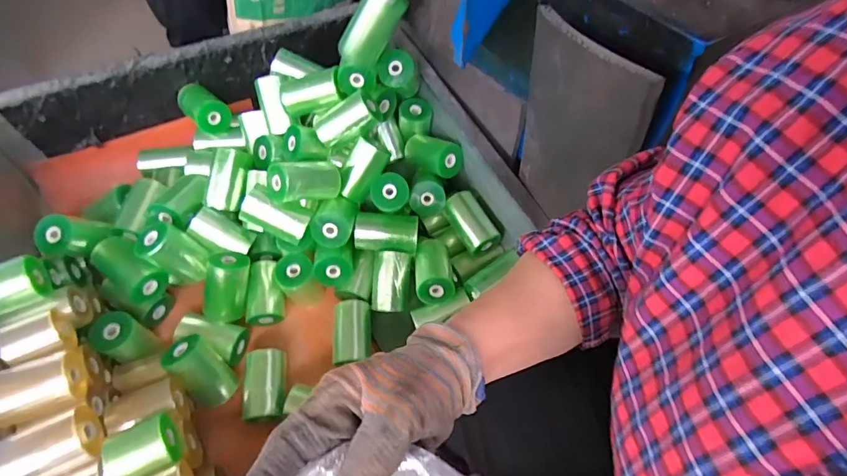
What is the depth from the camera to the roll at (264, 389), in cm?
73.9
